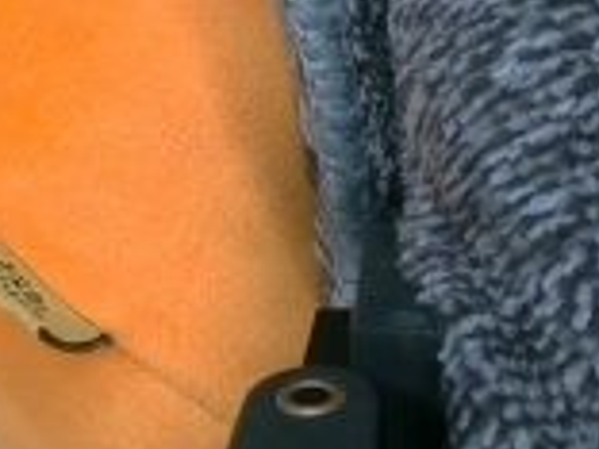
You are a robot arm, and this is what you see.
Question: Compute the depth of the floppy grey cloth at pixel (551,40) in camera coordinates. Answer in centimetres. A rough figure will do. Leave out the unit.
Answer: 8

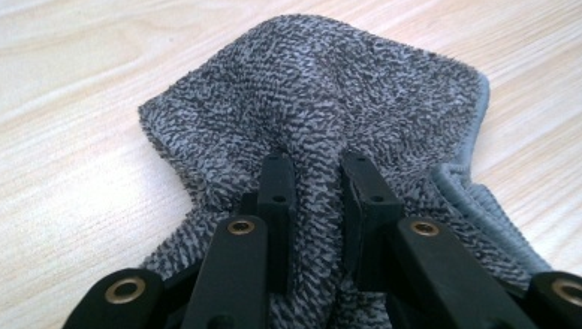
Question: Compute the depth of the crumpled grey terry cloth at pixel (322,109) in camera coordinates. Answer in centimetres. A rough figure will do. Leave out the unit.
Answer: 10

